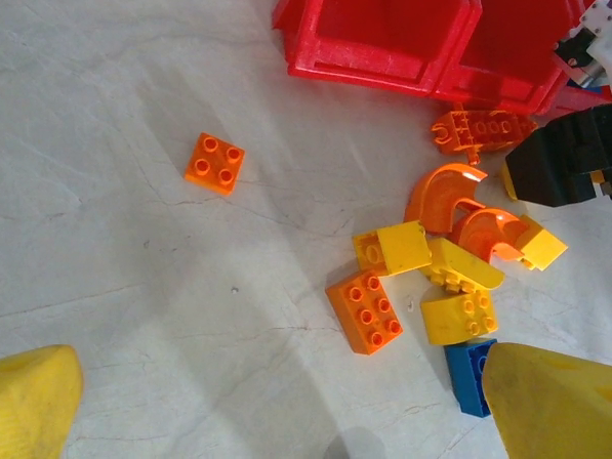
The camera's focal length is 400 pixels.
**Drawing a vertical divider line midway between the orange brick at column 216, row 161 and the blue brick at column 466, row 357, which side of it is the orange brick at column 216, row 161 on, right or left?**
left

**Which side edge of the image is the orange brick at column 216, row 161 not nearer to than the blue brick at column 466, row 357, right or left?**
right

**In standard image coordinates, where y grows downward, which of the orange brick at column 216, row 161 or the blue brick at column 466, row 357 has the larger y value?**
the blue brick

